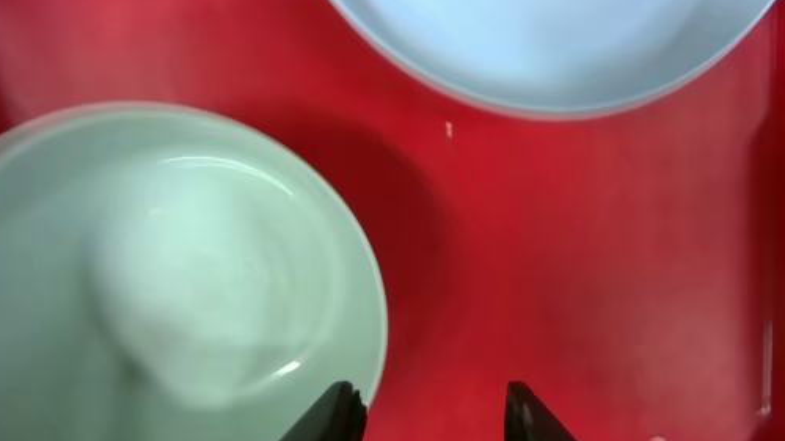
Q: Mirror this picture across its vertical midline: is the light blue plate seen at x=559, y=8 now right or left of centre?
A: left
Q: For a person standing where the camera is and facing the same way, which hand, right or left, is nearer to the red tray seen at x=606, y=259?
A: right
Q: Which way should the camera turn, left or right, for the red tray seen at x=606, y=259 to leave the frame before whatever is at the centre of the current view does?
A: left
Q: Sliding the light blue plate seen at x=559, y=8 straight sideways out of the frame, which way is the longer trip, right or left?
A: left
